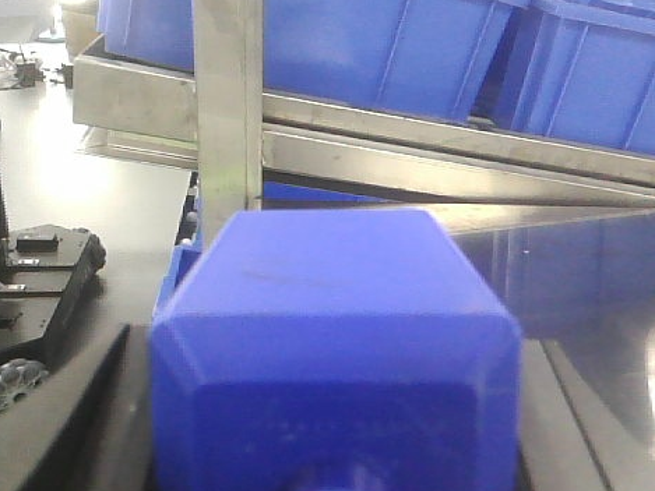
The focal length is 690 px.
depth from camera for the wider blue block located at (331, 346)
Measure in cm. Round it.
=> 7
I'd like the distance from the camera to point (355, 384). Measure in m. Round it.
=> 0.07
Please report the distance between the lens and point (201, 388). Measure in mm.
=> 73
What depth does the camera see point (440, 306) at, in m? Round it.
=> 0.08
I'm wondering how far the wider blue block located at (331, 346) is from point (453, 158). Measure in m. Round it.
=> 0.69
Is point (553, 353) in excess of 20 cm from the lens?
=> no
